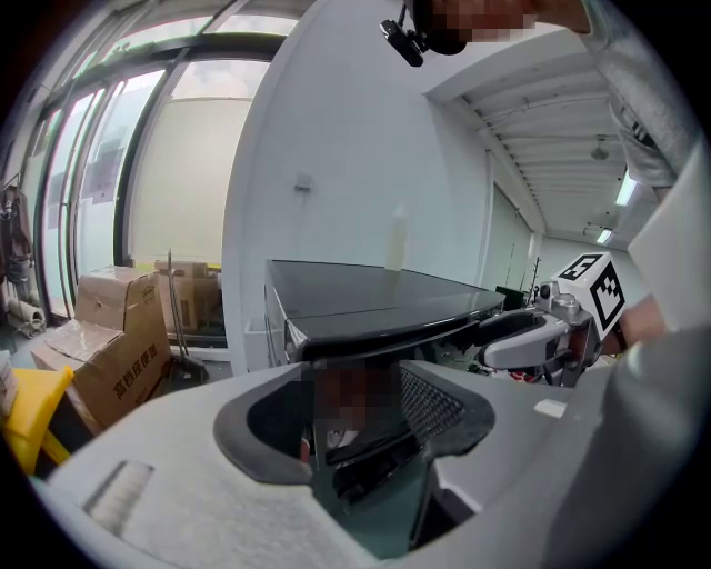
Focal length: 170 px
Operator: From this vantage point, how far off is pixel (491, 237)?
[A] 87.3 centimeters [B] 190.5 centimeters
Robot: [B] 190.5 centimeters
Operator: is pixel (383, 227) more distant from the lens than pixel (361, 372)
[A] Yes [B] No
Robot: [A] Yes
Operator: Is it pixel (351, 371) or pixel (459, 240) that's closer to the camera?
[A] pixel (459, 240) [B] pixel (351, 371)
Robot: [B] pixel (351, 371)
